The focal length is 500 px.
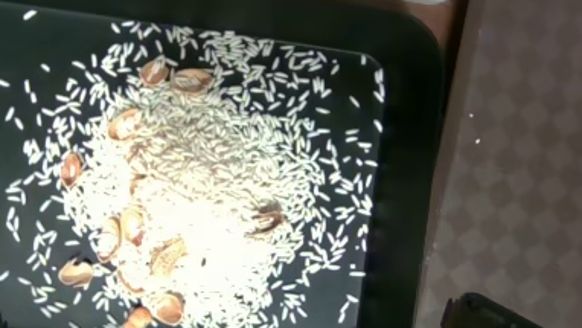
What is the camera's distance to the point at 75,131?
22.8 centimetres

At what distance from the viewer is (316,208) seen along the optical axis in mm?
249

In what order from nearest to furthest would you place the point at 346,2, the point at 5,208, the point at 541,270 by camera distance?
the point at 5,208 → the point at 346,2 → the point at 541,270

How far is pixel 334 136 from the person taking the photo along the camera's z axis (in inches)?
9.90

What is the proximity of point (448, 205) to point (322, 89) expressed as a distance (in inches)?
3.41

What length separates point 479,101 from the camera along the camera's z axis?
0.872ft

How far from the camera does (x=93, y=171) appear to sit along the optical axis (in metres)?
0.229

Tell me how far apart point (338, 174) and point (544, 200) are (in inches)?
4.24

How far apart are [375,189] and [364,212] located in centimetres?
1.3

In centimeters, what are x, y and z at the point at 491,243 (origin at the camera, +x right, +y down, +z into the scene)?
(10.0, 4.0, 26.7)

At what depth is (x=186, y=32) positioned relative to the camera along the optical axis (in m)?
0.238

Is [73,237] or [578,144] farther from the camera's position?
[578,144]

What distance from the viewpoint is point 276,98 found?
0.246 m

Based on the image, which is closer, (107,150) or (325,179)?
(107,150)

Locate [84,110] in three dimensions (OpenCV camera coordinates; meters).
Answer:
(-0.100, -0.026, 0.229)

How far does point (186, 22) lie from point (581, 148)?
21.2 cm

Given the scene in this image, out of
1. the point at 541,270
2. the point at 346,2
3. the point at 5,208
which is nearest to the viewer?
the point at 5,208

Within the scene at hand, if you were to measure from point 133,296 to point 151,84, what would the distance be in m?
0.103

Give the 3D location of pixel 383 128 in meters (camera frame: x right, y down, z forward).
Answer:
(0.045, -0.018, 0.257)

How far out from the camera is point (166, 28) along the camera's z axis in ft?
0.774

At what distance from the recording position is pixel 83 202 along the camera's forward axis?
228mm

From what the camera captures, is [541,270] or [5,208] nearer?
[5,208]

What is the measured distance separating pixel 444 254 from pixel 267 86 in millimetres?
122
